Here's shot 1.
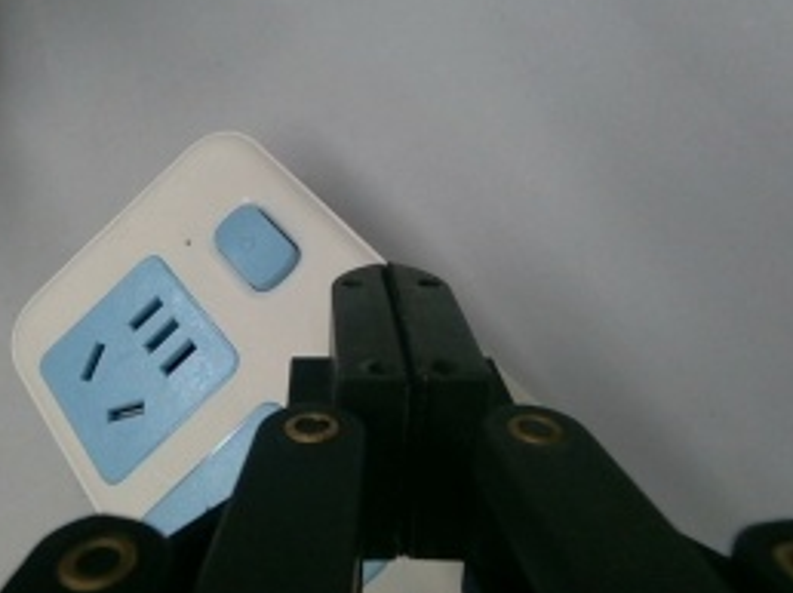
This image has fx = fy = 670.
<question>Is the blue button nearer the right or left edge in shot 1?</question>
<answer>left</answer>
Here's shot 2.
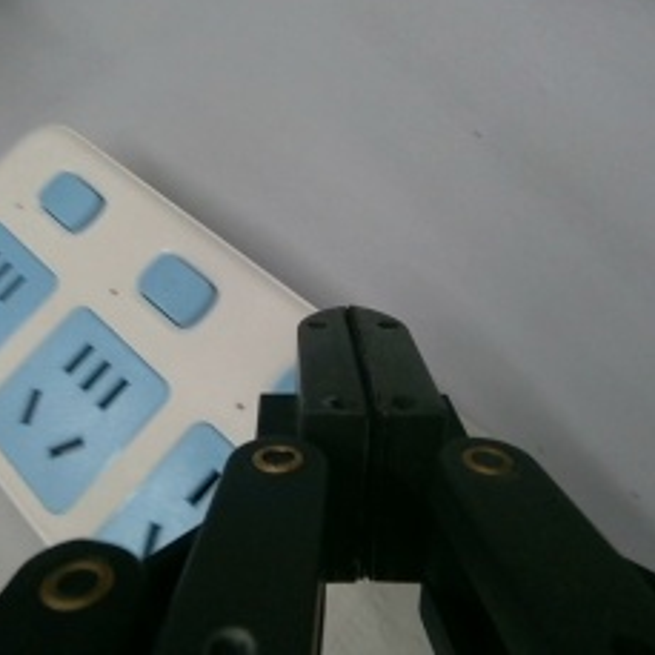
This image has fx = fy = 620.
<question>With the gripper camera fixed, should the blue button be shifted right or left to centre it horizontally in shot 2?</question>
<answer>right</answer>
